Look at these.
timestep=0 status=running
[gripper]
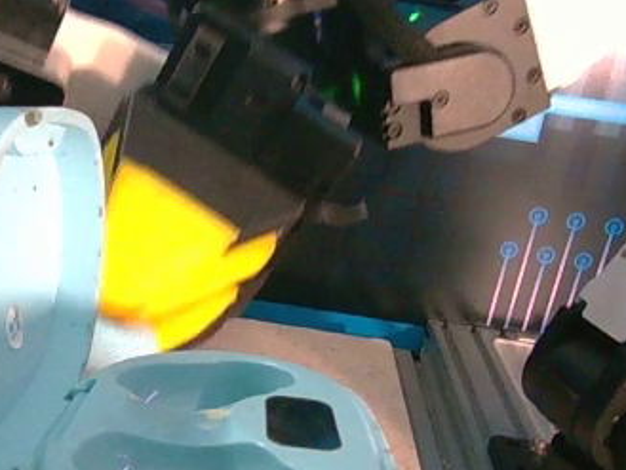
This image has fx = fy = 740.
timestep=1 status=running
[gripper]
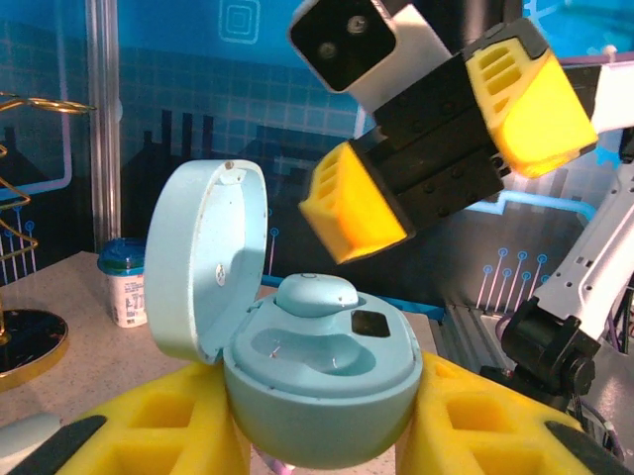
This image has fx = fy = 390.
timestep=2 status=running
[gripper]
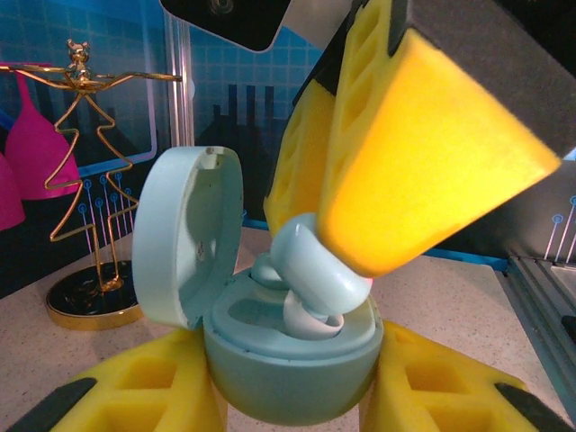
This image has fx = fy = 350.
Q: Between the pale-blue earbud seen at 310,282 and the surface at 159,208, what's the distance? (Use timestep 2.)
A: approx 3.4 cm
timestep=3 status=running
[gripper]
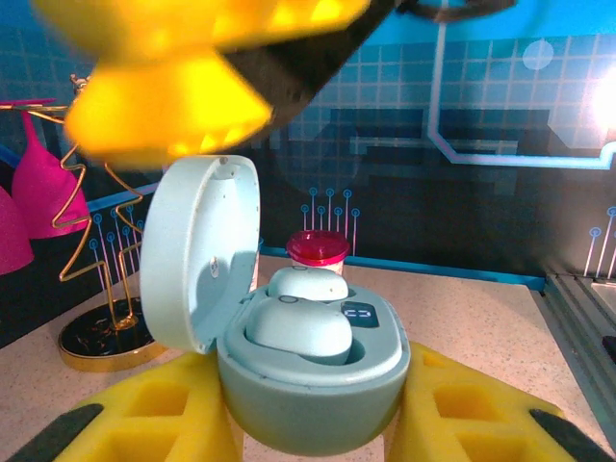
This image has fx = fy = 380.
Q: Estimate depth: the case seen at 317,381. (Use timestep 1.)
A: It's 6.3 cm away.
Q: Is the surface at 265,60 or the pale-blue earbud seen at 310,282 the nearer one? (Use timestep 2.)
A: Going with the pale-blue earbud seen at 310,282.
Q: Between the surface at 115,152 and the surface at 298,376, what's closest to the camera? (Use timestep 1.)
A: The closer one is the surface at 298,376.
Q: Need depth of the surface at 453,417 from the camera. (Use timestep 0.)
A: 62.8 cm.
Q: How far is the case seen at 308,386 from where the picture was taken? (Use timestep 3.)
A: Its depth is about 6.2 cm.
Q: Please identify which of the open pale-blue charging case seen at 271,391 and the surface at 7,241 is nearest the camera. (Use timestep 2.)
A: The open pale-blue charging case seen at 271,391 is in front.
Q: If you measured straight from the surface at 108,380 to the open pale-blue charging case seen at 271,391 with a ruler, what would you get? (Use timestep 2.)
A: Straight line: 3.2 cm.
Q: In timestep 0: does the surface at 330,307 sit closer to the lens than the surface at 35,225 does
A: No.
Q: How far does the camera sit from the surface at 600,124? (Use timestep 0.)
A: Its depth is about 73.3 cm.
